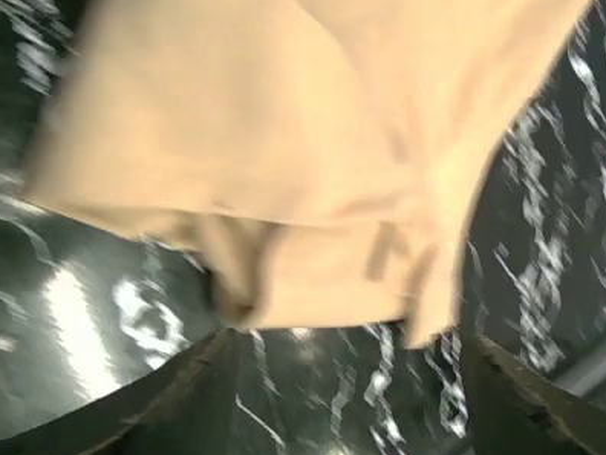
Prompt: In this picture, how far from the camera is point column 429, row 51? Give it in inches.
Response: about 13.0 in

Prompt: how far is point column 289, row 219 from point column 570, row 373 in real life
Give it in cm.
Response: about 36.5 cm

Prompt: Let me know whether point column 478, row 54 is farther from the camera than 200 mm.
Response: yes

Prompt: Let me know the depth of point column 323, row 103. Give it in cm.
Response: about 27.0 cm

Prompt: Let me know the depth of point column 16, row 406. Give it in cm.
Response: about 26.6 cm

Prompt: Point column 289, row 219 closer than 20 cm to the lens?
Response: no

